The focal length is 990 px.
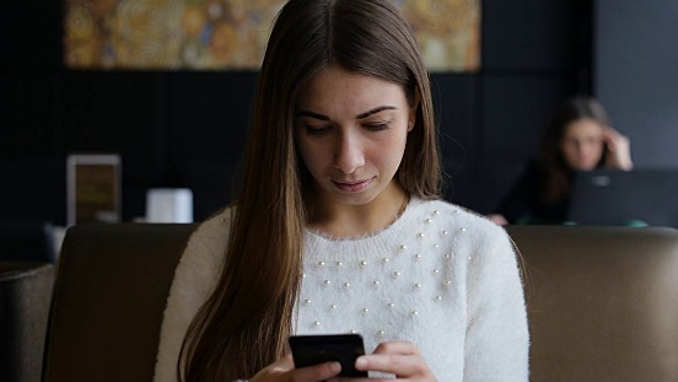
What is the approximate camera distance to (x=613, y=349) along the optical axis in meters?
1.44

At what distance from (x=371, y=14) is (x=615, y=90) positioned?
11.2 ft

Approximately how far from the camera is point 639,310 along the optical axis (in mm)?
1459

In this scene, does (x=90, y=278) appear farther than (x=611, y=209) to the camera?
No

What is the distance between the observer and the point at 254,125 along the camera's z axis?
1.41m

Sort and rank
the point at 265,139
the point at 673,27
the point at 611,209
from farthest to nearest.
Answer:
the point at 673,27, the point at 611,209, the point at 265,139

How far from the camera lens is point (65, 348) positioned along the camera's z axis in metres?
1.50

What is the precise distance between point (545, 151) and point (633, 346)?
2209 mm

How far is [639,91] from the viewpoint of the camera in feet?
14.8

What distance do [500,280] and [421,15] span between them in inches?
143

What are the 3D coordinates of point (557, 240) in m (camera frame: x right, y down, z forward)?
(0.33, 0.07, 1.50)

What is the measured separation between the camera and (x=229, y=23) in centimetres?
494

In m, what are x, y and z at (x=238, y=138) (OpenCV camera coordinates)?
(-0.50, -0.26, 4.95)

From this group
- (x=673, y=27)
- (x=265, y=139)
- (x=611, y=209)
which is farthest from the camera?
(x=673, y=27)

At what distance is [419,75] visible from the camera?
1.39 m

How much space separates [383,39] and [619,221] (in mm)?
1601

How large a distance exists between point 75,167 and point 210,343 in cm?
351

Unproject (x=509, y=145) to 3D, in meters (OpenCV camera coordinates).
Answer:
(0.85, -0.23, 4.90)

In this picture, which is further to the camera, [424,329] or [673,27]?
[673,27]

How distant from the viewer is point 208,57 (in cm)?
494

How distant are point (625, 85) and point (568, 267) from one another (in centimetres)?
325

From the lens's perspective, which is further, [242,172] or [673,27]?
[673,27]

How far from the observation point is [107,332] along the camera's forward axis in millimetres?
1494
